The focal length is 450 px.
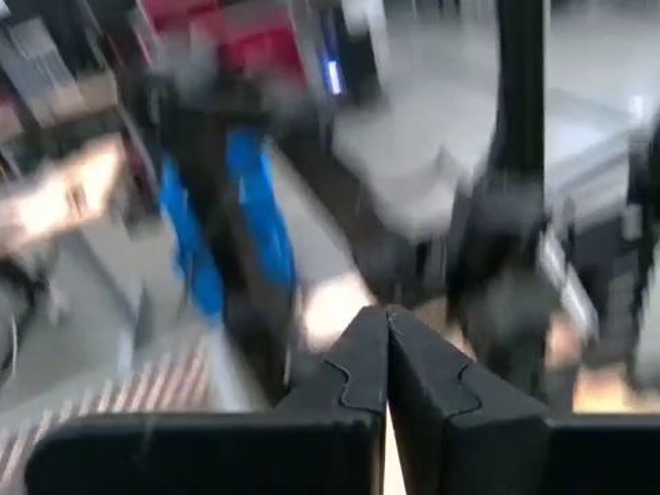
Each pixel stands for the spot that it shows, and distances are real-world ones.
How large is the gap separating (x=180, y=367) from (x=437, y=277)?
0.418 metres

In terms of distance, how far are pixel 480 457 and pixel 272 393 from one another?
0.489 m

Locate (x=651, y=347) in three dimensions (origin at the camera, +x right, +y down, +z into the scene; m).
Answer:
(1.047, 0.325, 1.400)

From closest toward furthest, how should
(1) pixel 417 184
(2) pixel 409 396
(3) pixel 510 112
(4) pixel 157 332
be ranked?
(2) pixel 409 396 < (3) pixel 510 112 < (4) pixel 157 332 < (1) pixel 417 184

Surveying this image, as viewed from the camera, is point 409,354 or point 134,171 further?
point 134,171

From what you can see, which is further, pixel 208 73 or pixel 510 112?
pixel 510 112

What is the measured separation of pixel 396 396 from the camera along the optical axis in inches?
3.40

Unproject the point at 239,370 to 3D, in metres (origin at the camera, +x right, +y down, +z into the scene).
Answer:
(-0.097, 0.133, 0.484)

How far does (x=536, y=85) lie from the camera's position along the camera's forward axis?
0.449 metres

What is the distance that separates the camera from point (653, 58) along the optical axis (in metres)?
3.148

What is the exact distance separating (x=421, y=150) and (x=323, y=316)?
253.1cm

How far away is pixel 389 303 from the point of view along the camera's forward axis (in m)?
0.399

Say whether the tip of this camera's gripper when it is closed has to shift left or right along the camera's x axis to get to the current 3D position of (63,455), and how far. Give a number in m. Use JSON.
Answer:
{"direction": "left", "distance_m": 0.035}

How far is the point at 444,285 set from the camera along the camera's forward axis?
15.28 inches

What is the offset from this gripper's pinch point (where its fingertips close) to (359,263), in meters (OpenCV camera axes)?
(0.013, -0.006, 0.293)

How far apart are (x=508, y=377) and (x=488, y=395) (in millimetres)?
319

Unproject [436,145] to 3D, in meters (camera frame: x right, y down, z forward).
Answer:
(0.722, -0.691, 2.990)

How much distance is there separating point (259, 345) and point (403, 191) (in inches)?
89.52

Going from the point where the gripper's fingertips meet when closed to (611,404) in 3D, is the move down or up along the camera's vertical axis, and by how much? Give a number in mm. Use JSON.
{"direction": "down", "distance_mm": 143}

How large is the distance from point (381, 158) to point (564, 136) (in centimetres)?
113.6

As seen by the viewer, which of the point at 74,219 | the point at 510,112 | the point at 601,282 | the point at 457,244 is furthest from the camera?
the point at 74,219

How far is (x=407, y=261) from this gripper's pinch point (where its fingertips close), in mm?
295

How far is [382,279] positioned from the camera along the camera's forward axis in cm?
39.7

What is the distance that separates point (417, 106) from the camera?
11.792 feet

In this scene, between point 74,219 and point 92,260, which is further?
point 92,260

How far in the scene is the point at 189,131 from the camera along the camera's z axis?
1.111ft

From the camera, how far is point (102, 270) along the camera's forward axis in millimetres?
2096
